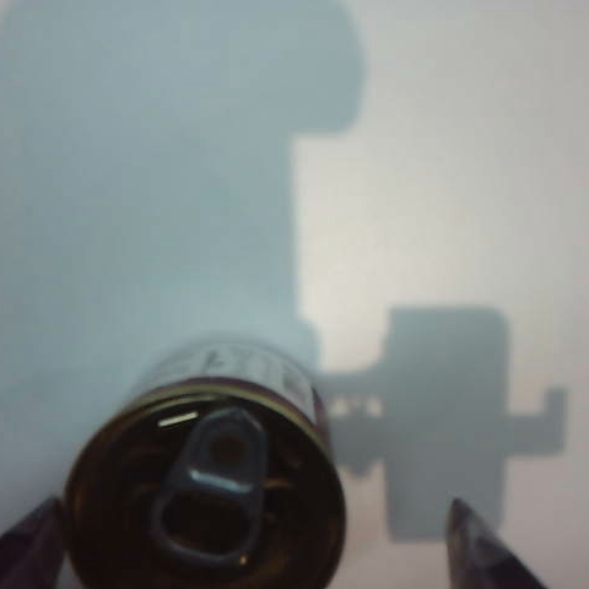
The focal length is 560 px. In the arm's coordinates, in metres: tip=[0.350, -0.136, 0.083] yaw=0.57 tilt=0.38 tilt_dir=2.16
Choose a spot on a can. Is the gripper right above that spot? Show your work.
Can: pixel (206, 485)
Spot straight below the gripper: (258, 498)
Offset right in the picture ~ -0.009 m
Offset up in the picture ~ 0.003 m
Picture right, in the arm's axes = (cos(yaw), sin(yaw)) = (cos(0.57), sin(0.57)) = (0.842, 0.540)
Picture up, in the arm's axes = (-sin(yaw), cos(yaw)) = (-0.540, 0.842)
Move = offset right * picture right + offset up * picture up = -0.009 * (0.842, 0.540) + 0.003 * (-0.540, 0.842) = (-0.009, -0.002) m
Goal = tip + move = (0.350, -0.136) + (-0.009, -0.002) = (0.341, -0.138) m
Distance to move = sqrt((-0.009)**2 + (-0.002)**2) = 0.009 m
Lined up (within 0.02 m)? 0.009 < 0.02, so yes
